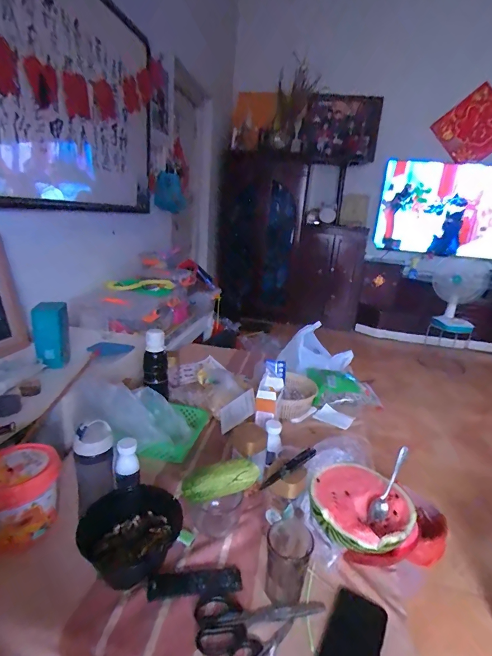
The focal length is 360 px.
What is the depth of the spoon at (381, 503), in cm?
66.7
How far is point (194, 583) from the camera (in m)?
0.572
